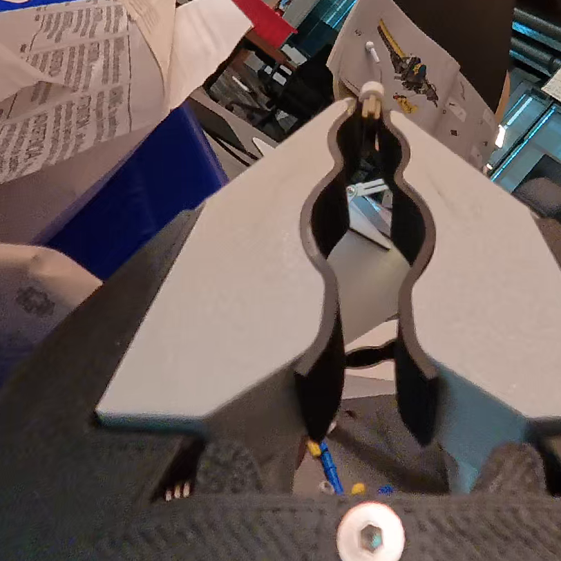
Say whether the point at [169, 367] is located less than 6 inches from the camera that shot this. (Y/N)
Y.

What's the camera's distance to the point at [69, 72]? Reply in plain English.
That's 7.0 inches.

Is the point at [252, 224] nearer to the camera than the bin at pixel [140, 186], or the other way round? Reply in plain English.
Going with the point at [252, 224].

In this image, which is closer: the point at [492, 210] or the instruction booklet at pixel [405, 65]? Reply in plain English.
That's the point at [492, 210].

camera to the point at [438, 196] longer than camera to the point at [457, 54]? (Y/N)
N.

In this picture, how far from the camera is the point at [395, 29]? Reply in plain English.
Depth: 24.0 inches.

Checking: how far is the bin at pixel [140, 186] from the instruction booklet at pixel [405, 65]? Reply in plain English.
Around 21.1 inches.

